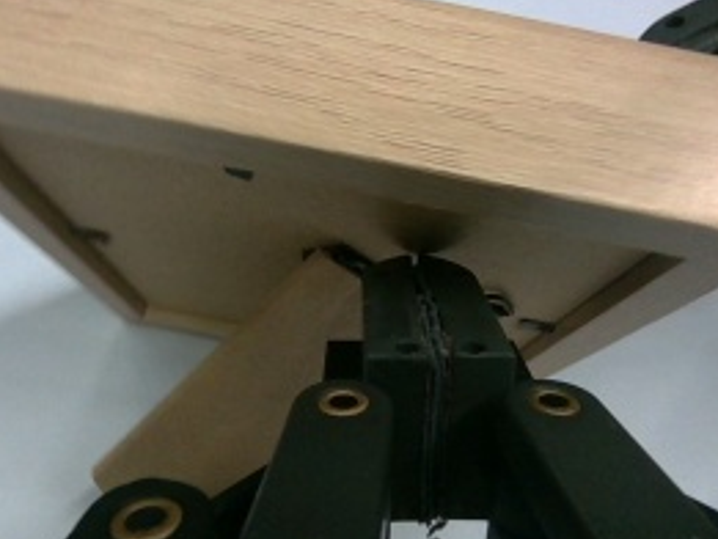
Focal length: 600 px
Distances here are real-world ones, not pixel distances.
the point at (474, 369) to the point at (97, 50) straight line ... 64 mm
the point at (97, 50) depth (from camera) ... 80 mm
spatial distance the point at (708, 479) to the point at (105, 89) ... 181 mm
